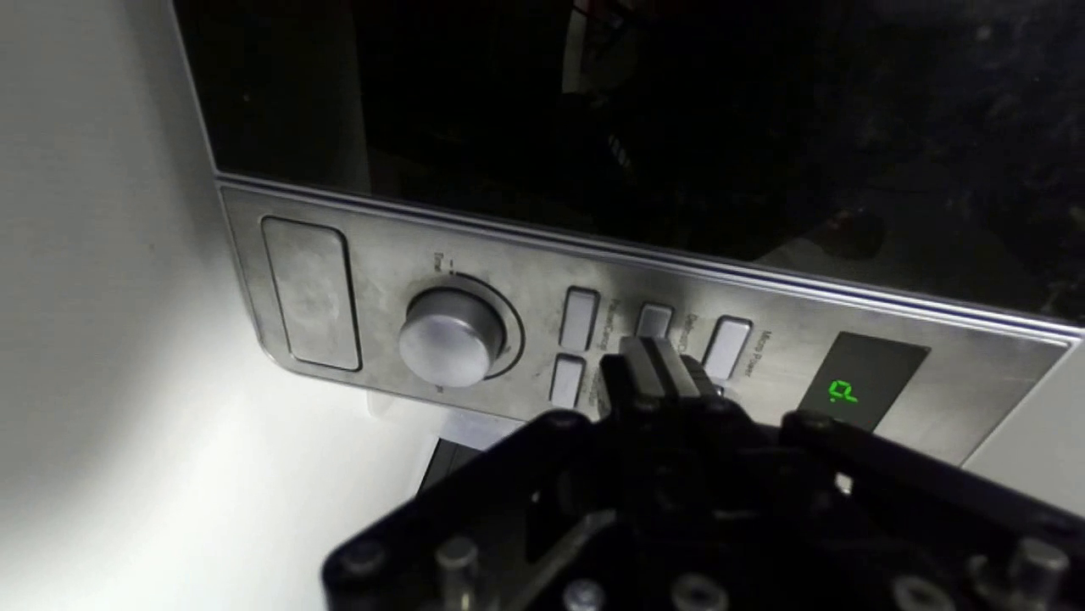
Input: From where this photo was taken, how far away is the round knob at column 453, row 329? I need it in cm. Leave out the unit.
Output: 18.5
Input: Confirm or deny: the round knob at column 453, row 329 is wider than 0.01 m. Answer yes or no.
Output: Yes.
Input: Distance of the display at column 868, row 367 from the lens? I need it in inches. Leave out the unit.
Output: 6.9
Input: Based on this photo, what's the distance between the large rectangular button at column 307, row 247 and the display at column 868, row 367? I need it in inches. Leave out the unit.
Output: 6.6
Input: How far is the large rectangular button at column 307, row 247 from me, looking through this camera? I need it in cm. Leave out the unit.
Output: 19.0
